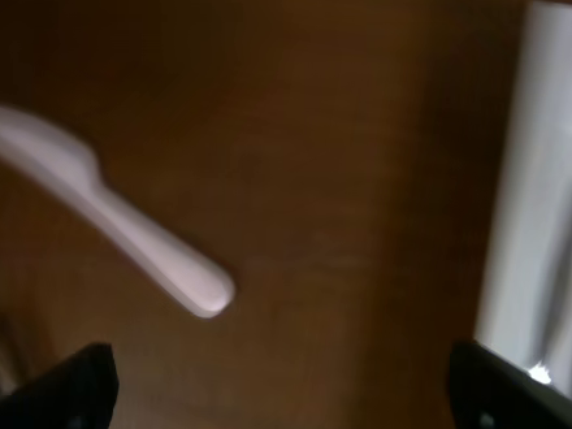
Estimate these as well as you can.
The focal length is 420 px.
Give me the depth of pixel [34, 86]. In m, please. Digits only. 0.247
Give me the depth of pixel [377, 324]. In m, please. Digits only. 0.211
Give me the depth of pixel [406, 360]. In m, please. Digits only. 0.208
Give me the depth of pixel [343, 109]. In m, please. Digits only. 0.221
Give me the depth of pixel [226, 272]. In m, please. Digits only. 0.224
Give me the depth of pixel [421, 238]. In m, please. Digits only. 0.211
